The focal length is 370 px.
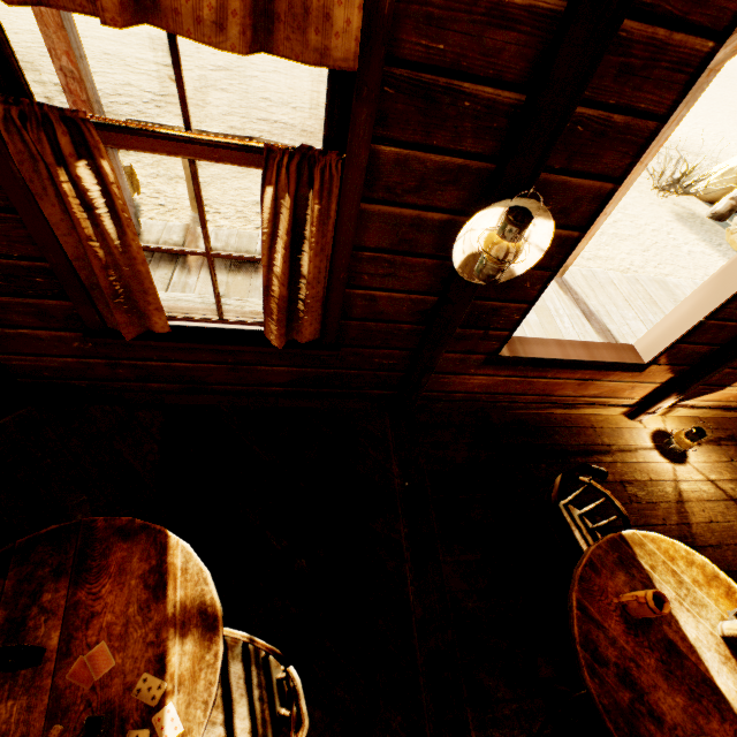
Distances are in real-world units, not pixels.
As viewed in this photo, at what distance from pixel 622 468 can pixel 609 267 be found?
13.9ft

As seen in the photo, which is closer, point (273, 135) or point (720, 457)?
point (720, 457)

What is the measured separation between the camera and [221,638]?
4.58 feet

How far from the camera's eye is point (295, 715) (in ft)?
4.42

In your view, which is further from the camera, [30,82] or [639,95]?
[30,82]

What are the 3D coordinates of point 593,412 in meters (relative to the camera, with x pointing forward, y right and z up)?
(3.48, 2.13, -0.42)

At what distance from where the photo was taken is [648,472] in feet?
10.5

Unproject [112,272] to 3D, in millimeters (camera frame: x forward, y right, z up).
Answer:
(1795, -1248, 468)

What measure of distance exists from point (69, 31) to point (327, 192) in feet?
8.93

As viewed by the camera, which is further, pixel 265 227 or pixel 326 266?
pixel 326 266

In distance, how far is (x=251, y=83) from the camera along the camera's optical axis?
8.06 m

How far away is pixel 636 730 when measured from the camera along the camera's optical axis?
146 centimetres

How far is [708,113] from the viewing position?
15109mm

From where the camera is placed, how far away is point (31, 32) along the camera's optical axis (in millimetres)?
7551

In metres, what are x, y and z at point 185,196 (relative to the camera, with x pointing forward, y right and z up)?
(5.13, -2.54, 2.40)

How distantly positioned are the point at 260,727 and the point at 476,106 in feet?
8.55

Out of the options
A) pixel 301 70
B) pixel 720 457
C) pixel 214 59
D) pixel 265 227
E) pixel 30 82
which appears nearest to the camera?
pixel 265 227

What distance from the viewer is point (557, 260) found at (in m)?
2.02

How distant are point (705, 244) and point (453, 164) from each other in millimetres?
8695

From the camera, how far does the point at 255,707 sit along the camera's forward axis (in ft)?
5.06

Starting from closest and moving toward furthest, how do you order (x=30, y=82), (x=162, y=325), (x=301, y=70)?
(x=162, y=325) < (x=30, y=82) < (x=301, y=70)

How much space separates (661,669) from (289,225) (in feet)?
8.34

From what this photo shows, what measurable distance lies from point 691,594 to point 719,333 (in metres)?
1.87
